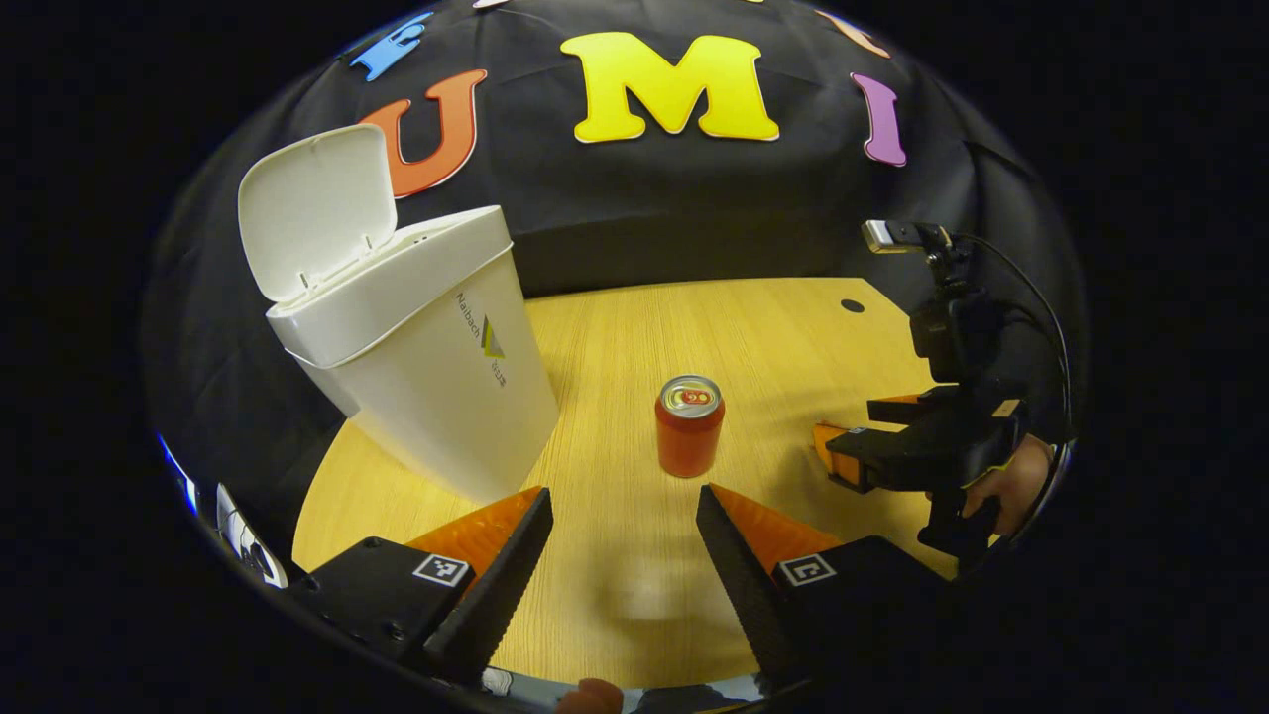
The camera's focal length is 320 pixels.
**If you stood where the camera is, facing the same way, which way, right or left, would you turn your head to look straight at the white garbage bin at (399, 318)?**
left

**Compared with panning left, does panning the camera right carry more or less chance of the white garbage bin at (399, 318) blocking the middle of the view?**
less

